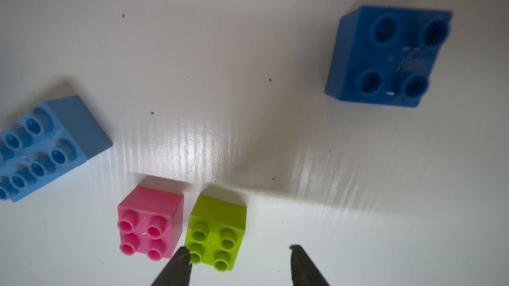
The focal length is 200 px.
Input: Is the claw hovering to the left of the pink brick @ (150,221)? Answer yes or no.
Output: No.
Input: Hey, the gripper's getting a bit close to the lime brick @ (216,234) — which way should it scoot sideways to back off?
Output: Right.
